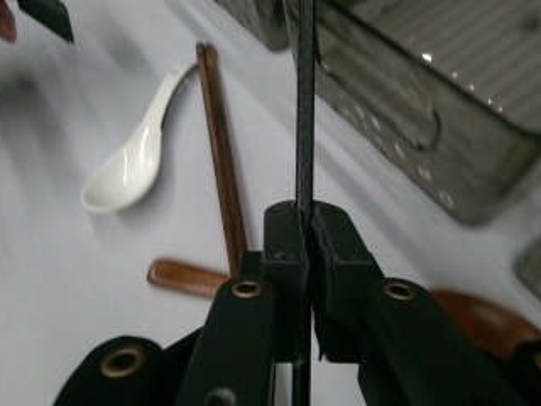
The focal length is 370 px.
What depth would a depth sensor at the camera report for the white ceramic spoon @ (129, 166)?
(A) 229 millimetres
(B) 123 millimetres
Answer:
(A)
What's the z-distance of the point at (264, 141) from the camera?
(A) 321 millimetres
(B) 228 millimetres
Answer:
(B)
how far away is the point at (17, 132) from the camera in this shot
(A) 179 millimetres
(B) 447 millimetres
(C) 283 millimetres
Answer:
(C)
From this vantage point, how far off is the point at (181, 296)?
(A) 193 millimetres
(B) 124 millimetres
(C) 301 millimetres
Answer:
(A)
